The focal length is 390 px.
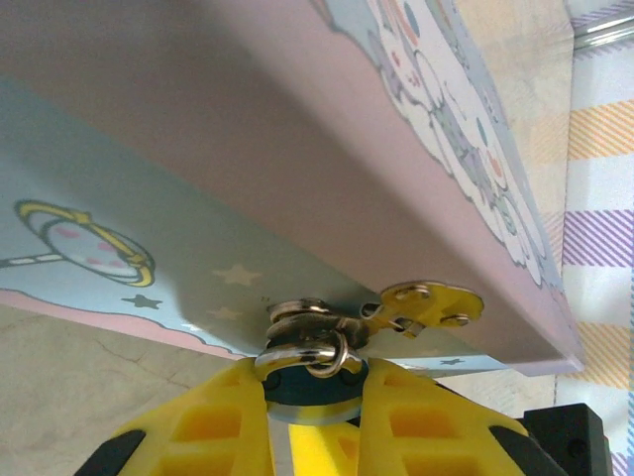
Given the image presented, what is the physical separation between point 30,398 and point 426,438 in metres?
0.111

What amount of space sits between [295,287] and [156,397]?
0.097m

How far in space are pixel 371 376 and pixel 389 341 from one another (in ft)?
0.037

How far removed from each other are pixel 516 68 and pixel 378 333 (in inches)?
17.22

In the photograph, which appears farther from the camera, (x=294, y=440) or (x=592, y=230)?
(x=592, y=230)

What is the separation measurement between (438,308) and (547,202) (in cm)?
52.7

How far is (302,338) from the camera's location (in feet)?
0.258

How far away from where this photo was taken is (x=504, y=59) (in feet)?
1.264

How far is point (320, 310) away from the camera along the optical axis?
7.5 cm

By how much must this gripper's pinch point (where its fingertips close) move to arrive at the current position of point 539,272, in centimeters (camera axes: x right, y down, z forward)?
(5.7, -2.7, 0.5)

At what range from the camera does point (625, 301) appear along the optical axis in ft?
1.858

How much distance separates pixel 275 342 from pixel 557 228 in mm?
588

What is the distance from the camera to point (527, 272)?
0.284 feet

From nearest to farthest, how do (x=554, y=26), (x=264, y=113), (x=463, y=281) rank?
(x=264, y=113) < (x=463, y=281) < (x=554, y=26)

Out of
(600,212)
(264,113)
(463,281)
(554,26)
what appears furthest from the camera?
(600,212)

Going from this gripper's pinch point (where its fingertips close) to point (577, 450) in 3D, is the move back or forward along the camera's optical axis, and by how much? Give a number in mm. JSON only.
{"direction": "forward", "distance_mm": 31}

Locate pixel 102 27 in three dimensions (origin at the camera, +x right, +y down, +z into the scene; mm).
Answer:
(-17, -17, 31)

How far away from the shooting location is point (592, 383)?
0.575 metres

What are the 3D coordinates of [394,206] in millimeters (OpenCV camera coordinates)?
(10, -4, 47)

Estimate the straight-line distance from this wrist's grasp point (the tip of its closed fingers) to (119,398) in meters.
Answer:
0.075

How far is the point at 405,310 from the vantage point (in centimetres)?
7.0

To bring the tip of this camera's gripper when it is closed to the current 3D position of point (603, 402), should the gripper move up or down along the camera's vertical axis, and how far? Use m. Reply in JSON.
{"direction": "down", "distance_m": 0.203}

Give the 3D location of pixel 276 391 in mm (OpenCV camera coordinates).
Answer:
(-7, 30, 76)

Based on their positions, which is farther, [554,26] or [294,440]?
[554,26]

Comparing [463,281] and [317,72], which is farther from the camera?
[463,281]

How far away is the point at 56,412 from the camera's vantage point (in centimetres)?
11.5

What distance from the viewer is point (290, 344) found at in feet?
0.255
